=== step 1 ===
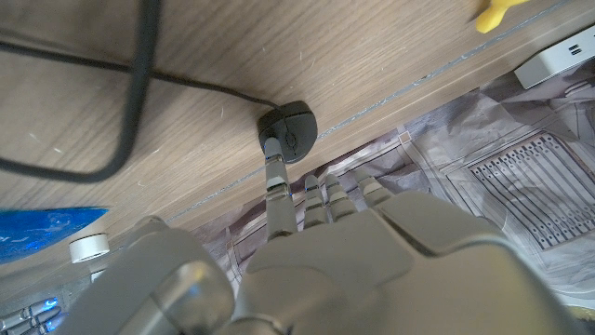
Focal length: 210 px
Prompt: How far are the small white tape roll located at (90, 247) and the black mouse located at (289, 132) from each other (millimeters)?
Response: 346

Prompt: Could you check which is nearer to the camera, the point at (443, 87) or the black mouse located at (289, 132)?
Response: black mouse located at (289, 132)

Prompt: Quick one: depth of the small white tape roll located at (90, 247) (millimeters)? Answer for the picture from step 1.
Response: 305

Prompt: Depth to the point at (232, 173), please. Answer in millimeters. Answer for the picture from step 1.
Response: 308

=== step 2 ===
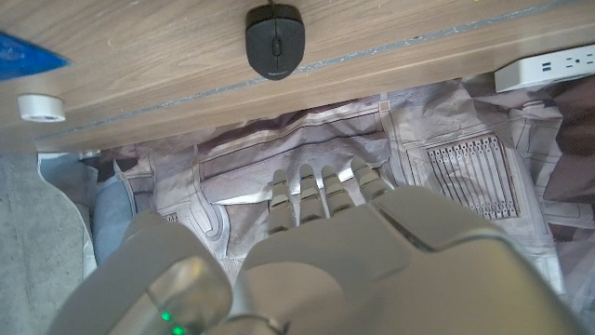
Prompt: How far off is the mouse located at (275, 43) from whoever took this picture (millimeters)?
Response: 193

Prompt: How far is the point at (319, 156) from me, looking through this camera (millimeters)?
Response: 589

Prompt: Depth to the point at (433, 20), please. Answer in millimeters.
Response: 237

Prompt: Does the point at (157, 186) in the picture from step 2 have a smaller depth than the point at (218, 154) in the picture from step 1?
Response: No

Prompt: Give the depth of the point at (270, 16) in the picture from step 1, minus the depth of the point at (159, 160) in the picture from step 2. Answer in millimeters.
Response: -607

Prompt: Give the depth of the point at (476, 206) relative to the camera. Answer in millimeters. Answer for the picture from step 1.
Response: 441

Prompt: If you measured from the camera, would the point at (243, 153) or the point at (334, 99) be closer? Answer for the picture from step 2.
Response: point at (334, 99)

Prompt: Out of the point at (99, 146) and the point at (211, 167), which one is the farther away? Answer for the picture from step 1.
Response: point at (211, 167)

